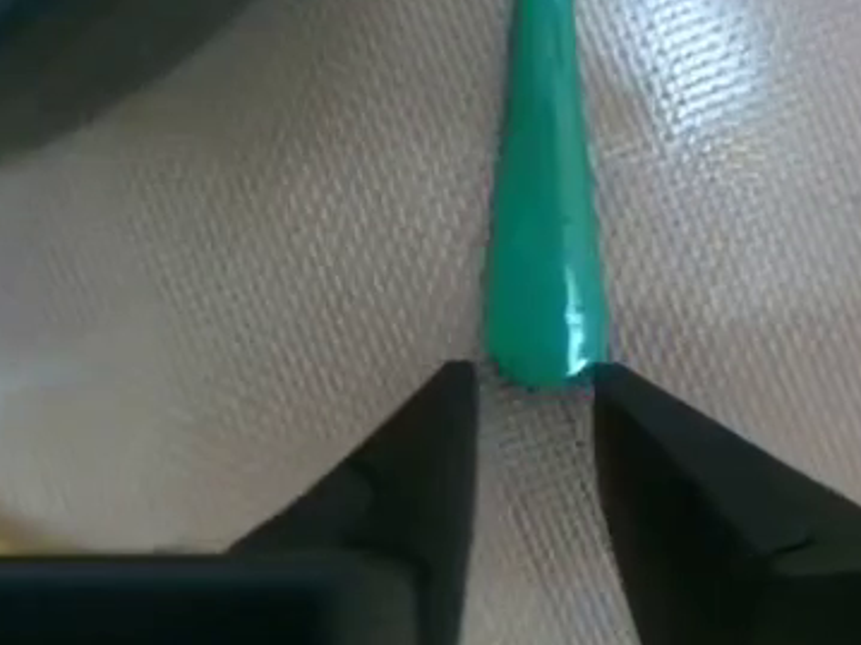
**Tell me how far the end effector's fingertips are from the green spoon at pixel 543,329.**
Approximately 0.4 in

